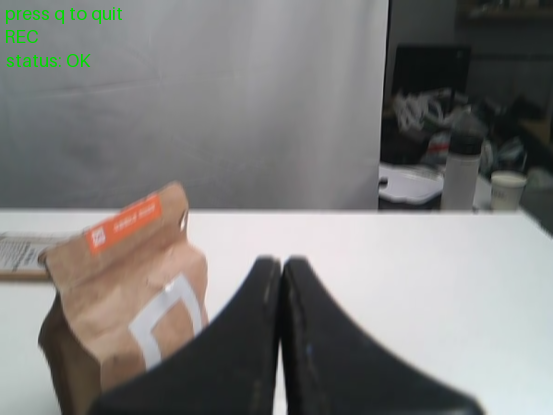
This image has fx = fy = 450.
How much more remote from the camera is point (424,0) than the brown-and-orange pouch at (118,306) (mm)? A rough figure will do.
about 2808 mm
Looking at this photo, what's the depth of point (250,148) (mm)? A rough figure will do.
about 1017 mm
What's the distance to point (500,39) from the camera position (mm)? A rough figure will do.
about 3010 mm
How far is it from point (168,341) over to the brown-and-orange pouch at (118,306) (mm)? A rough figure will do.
about 49 mm
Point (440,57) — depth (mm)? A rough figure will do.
about 3228 mm
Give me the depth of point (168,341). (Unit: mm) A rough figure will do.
about 327 mm
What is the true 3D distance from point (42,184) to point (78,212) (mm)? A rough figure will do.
about 393 mm
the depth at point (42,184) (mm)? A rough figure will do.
about 1027 mm
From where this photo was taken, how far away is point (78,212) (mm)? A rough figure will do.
about 708 mm
